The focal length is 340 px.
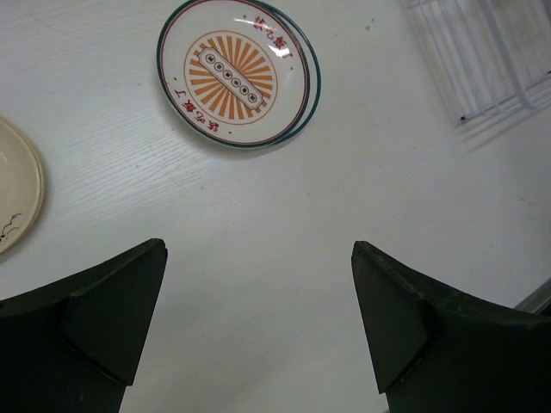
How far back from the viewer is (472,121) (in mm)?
523

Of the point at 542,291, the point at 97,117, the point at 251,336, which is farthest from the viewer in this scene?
the point at 542,291

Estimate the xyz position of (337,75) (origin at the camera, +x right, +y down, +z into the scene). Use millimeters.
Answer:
(91, -180, 451)

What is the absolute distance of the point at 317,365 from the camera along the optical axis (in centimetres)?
41.5

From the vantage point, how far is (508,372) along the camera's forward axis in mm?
56

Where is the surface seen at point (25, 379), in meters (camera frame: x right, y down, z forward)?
(-0.050, 0.035, 0.068)

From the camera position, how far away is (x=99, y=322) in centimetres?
9.5

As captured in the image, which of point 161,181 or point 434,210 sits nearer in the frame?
point 161,181

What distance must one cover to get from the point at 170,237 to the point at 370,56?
0.36 metres

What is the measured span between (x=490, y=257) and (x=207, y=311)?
436 millimetres

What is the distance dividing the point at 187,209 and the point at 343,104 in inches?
9.79

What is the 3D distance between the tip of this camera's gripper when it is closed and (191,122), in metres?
0.25

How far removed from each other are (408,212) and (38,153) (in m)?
0.45

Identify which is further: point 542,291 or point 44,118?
point 542,291

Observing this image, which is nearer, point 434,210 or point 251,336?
point 251,336

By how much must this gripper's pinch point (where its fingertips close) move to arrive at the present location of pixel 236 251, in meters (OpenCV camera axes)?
(-0.032, 0.032, 0.242)

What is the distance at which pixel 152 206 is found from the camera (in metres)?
0.37

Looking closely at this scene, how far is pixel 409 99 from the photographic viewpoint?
0.49m

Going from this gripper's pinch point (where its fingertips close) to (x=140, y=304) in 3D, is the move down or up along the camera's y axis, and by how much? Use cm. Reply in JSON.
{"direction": "down", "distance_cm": 1.8}

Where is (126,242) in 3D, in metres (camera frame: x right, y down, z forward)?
(-0.151, 0.034, 0.355)

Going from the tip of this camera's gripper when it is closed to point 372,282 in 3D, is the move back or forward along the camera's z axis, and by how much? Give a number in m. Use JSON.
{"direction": "back", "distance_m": 0.029}

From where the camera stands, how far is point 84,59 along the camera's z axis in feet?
1.16

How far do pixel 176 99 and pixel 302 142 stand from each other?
16.1 centimetres

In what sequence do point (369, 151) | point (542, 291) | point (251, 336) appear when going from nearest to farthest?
point (251, 336), point (369, 151), point (542, 291)

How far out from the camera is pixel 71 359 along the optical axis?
0.08 m

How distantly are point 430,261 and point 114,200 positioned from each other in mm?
422

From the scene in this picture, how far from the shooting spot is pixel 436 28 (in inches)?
20.19
